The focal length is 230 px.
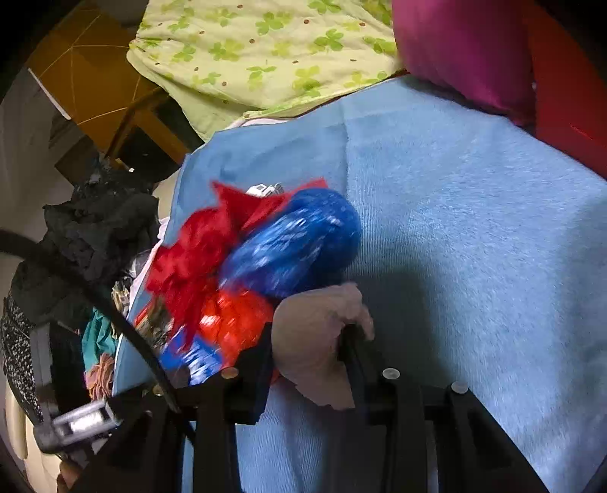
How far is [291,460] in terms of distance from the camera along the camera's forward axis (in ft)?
0.368

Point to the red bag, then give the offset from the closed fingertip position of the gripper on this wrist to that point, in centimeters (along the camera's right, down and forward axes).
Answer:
[213,266], offset (-7.0, -3.8, 3.1)

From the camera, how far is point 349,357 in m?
0.095

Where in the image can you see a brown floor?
[87, 76]

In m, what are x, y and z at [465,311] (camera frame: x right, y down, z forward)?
(0.089, 0.025, 0.109)

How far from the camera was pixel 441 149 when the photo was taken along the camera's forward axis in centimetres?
17.8

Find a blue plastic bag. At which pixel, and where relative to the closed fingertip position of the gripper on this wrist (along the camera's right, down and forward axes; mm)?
[296,243], offset (-8, -51, 11)

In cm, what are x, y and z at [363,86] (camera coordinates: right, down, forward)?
(14.1, -46.0, 44.9)

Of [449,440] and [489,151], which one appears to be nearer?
[449,440]

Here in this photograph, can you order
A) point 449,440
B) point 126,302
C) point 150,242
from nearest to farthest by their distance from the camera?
point 449,440
point 126,302
point 150,242

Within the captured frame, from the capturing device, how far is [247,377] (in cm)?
7.7

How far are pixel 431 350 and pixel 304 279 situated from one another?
8.7 cm

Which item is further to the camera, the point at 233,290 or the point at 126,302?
the point at 126,302

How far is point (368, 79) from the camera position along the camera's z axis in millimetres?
447

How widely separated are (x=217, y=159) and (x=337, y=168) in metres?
0.389

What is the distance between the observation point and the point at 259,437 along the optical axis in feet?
0.439

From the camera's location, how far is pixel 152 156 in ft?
2.543

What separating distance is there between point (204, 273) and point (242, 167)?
37.6cm

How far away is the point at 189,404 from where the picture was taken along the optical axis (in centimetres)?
6.2

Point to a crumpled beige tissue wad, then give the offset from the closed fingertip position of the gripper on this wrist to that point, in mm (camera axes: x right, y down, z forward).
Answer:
(315, 341), offset (2, -3, -27)

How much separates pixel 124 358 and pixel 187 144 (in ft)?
2.816
